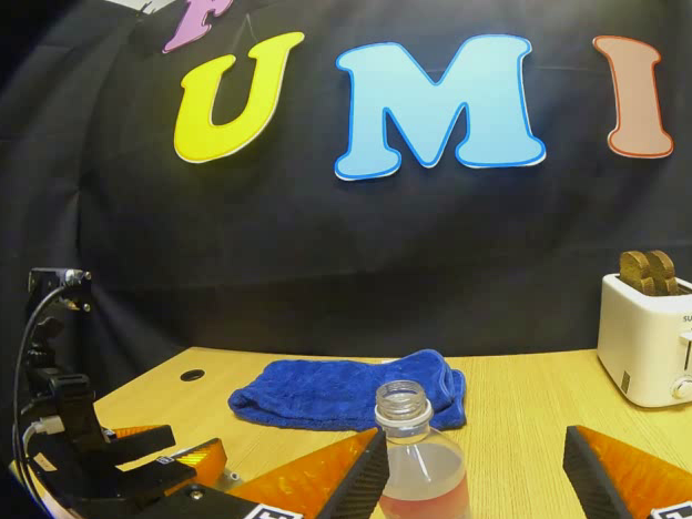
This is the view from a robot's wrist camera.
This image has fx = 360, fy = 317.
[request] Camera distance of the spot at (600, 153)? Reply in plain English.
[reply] Depth: 47.8 cm.
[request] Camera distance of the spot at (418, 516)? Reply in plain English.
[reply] Depth: 14.5 cm.
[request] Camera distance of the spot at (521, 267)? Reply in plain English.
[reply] Depth: 54.5 cm.
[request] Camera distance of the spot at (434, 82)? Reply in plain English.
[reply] Depth: 56.8 cm.
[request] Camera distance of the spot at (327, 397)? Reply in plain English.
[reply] Depth: 45.1 cm.
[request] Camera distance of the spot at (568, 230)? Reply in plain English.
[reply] Depth: 51.1 cm.
